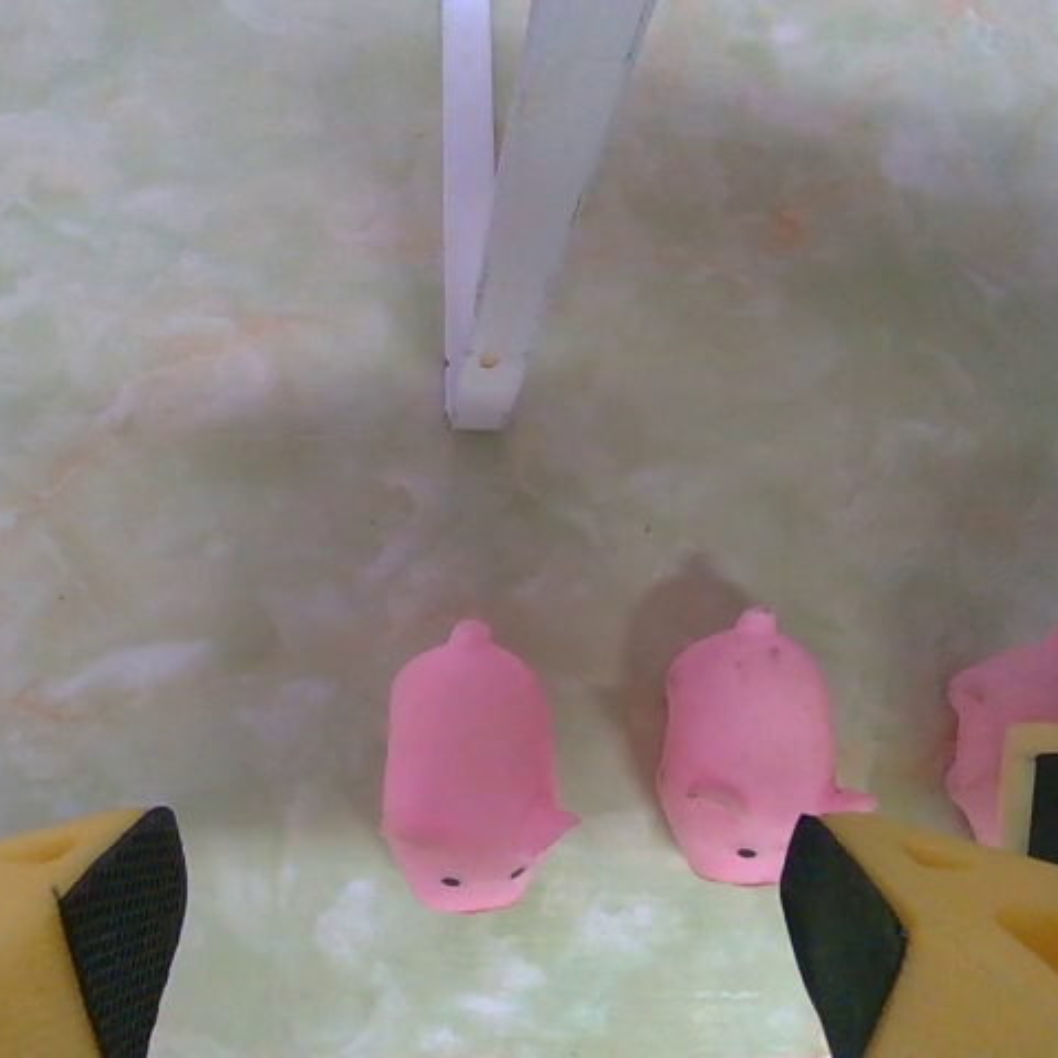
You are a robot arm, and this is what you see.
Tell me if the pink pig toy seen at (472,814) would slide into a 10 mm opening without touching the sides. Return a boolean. False
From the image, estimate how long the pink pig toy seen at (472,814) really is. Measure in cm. 4.4 cm or so.
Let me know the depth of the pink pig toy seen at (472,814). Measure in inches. Somewhere near 5.5 in.
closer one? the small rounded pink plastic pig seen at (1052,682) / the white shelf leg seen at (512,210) I'd say the white shelf leg.
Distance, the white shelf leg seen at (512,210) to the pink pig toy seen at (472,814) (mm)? That's roughly 92 mm.
